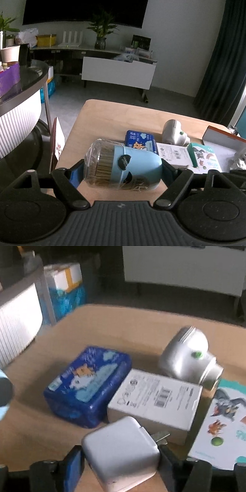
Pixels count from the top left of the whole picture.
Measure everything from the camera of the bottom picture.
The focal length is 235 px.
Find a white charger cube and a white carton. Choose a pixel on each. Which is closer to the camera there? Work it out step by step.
White charger cube: pixel (121, 455), depth ≈ 12.1 cm
White carton: pixel (156, 401), depth ≈ 19.9 cm
Compare the depths: 12.1 < 19.9
Closer: white charger cube
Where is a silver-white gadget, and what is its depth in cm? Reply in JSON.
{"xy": [189, 358], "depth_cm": 21.6}
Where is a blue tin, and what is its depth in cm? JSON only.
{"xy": [88, 385], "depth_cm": 21.1}
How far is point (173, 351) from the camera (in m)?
0.221
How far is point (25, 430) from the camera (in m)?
0.217
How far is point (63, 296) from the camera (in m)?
1.085
